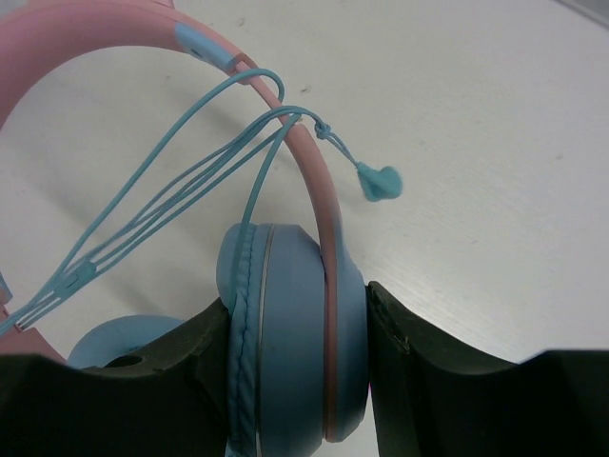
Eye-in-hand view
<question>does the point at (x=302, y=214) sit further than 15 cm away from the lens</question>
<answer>yes</answer>
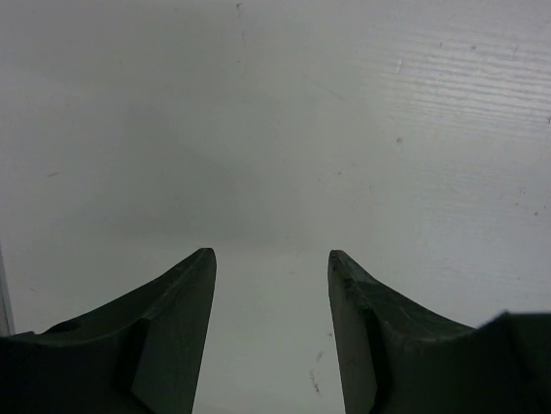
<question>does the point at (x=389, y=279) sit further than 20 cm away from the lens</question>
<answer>yes</answer>
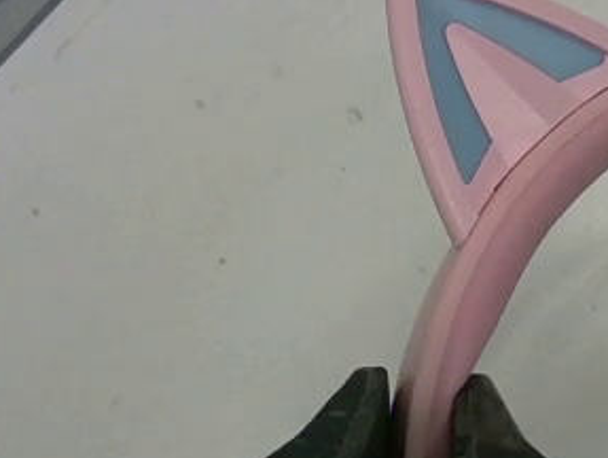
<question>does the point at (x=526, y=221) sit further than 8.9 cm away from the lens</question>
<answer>yes</answer>
